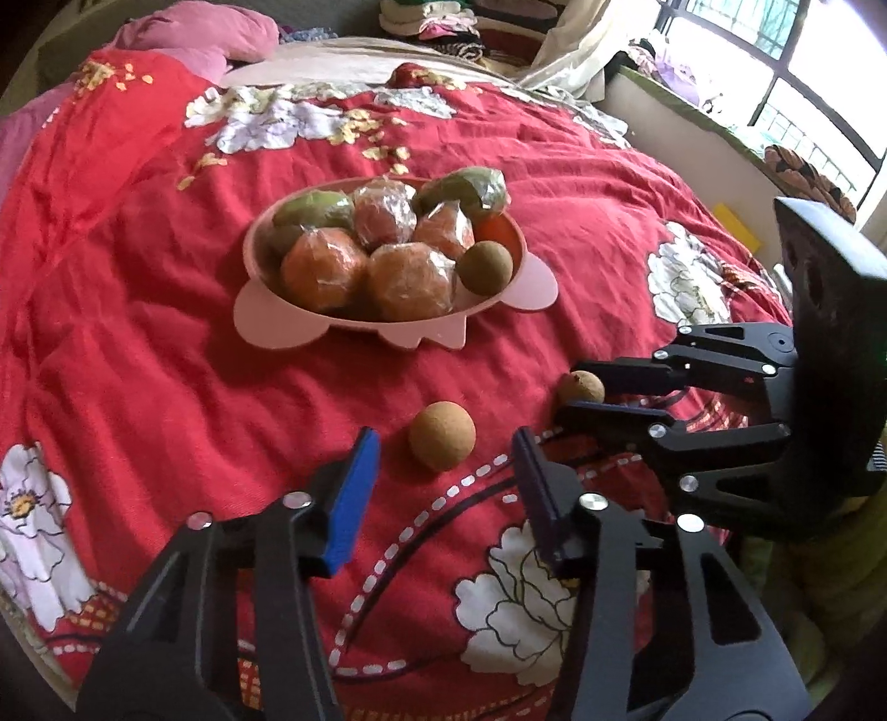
Before I pick it up, is the round tan fruit wider than 0.051m? Reply YES or NO. NO
